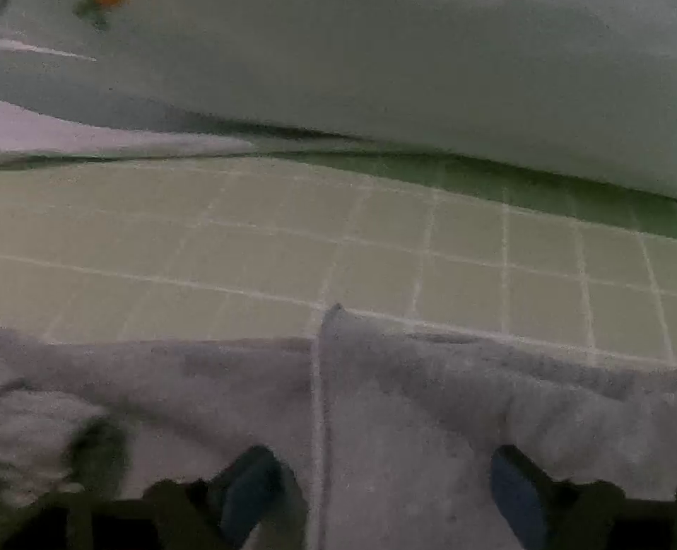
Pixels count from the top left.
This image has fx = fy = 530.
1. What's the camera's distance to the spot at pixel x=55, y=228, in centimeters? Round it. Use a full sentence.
The spot at pixel x=55, y=228 has a depth from the camera of 26 cm.
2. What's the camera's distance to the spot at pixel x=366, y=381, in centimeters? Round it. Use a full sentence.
The spot at pixel x=366, y=381 has a depth from the camera of 17 cm.
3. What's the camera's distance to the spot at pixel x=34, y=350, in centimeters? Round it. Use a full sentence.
The spot at pixel x=34, y=350 has a depth from the camera of 18 cm.
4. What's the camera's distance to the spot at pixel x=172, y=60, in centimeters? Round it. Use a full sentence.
The spot at pixel x=172, y=60 has a depth from the camera of 28 cm.
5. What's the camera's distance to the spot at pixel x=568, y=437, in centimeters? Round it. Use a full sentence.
The spot at pixel x=568, y=437 has a depth from the camera of 14 cm.
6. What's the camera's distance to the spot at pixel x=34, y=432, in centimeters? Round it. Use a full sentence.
The spot at pixel x=34, y=432 has a depth from the camera of 14 cm.
